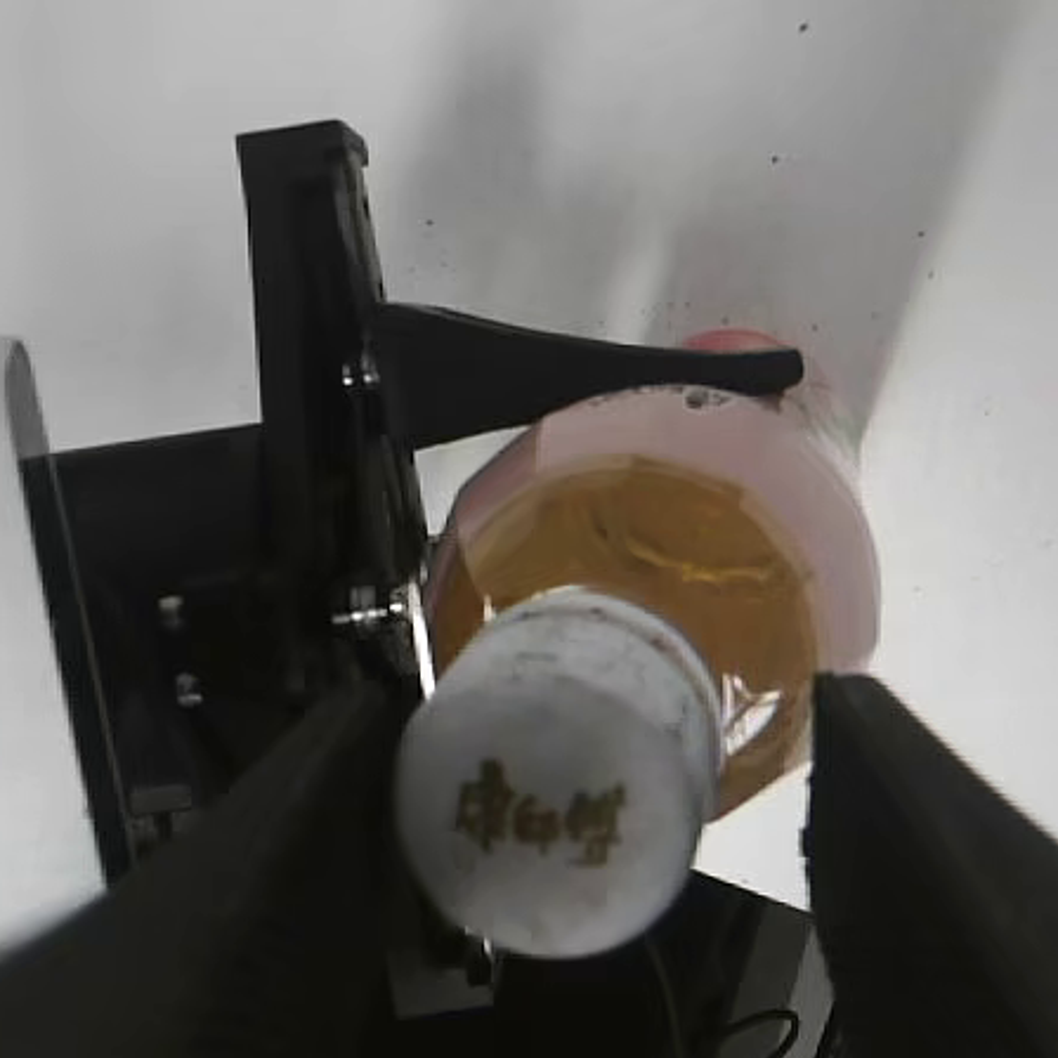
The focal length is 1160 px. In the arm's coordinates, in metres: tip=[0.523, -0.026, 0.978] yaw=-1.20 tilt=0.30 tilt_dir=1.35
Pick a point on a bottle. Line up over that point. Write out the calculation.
Bottle: pixel (650, 572)
Where the gripper would land: (601, 766)
Error right in the picture ≈ 0.002 m
Error up in the picture ≈ 0.016 m
Picture right, in the arm's axes = (cos(yaw), sin(yaw)) = (cos(-1.20), sin(-1.20)) = (0.362, -0.932)
Picture up, in the arm's axes = (-sin(yaw), cos(yaw)) = (0.932, 0.362)
Move = error right × picture right + error up × picture up = 0.002 × (0.362, -0.932) + 0.016 × (0.932, 0.362) = (0.016, 0.004) m
Target = tip + move = (0.523, -0.026) + (0.016, 0.004) = (0.539, -0.022) m
Distance to move = √(0.016² + 0.004²) = 0.016 m
Lined up before moving (within 0.02 m)? 0.016 < 0.02, so yes
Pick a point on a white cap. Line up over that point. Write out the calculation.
White cap: pixel (563, 754)
Where the gripper would land: (601, 766)
Error right in the picture ≈ 0.003 m
Error up in the picture ≈ 0.013 m
Picture right, in the arm's axes = (cos(yaw), sin(yaw)) = (cos(-1.20), sin(-1.20)) = (0.362, -0.932)
Picture up, in the arm's axes = (-sin(yaw), cos(yaw)) = (0.932, 0.362)
Move = error right × picture right + error up × picture up = 0.003 × (0.362, -0.932) + 0.013 × (0.932, 0.362) = (0.013, 0.002) m
Target = tip + move = (0.523, -0.026) + (0.013, 0.002) = (0.536, -0.024) m
Distance to move = √(0.013² + 0.002²) = 0.013 m
Lined up before moving (within 0.02 m)? 0.013 < 0.02, so yes
